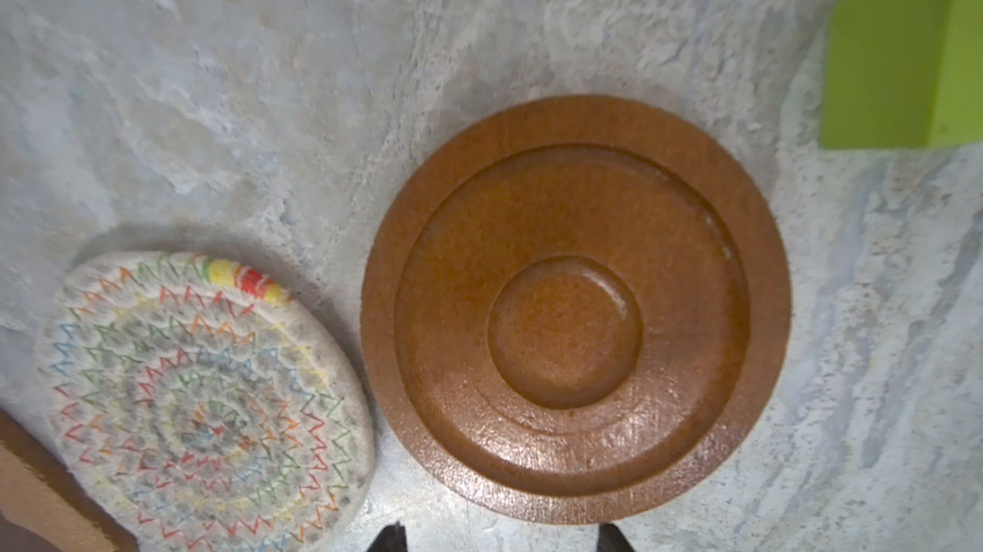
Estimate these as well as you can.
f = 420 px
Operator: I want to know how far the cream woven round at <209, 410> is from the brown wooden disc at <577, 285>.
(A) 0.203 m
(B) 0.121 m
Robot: B
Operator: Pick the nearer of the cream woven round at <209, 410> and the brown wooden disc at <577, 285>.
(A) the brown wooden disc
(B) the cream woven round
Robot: A
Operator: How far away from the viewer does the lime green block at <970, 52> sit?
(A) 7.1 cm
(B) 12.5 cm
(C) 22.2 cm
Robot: A
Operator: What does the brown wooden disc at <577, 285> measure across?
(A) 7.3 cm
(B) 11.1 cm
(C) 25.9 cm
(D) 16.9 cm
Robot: B
